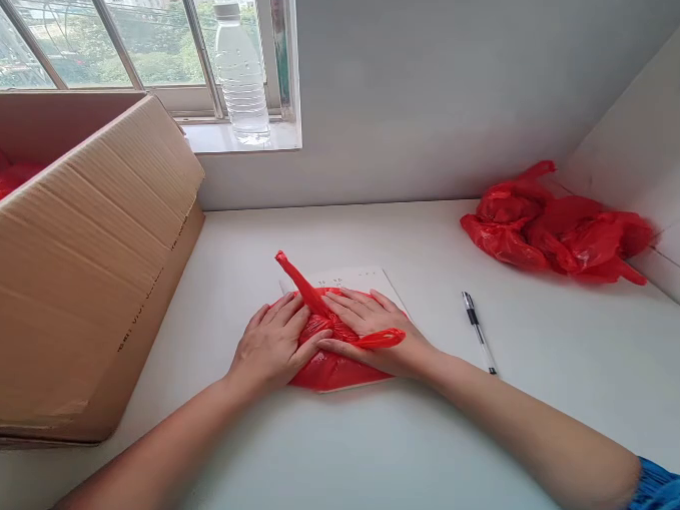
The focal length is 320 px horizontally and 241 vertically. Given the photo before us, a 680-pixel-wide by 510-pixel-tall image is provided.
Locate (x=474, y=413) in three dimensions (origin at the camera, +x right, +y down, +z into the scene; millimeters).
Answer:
(130, 206, 332)

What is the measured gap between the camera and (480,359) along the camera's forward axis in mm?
415

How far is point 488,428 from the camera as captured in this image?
330 mm

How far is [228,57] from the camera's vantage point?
399 millimetres

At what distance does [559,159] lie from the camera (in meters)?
0.642

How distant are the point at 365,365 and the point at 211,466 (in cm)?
19.3

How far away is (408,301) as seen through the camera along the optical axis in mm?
476

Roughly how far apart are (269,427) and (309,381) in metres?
0.069

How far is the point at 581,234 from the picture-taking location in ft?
1.770

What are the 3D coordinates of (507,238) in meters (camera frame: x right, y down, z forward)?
(0.262, -0.036, 0.525)

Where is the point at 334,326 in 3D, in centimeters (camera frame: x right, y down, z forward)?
(-0.9, 11.6, 39.4)

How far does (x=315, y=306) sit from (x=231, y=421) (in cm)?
17.9

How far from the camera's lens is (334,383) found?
14.34 inches

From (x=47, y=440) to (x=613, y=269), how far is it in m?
0.725

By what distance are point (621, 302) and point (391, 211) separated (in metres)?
0.432

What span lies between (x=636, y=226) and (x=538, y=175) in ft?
0.663

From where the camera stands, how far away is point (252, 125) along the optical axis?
1.648 ft

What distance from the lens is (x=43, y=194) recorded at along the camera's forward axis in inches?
8.41
